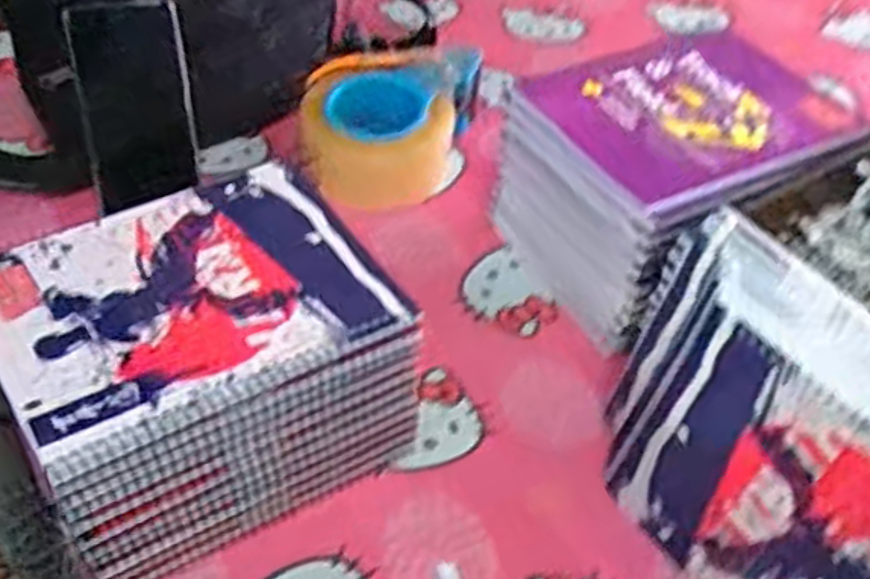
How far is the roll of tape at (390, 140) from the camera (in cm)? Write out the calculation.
Opposite edges: (297, 115), (473, 115)
Actual size ≈ 14.3 cm
Apparent size = 473 - 297 = 176 px
Focal length ≈ 940 px
Distance = focal length * actual size / apparent size = 940 * 14.3 / 176 = 76.4 cm
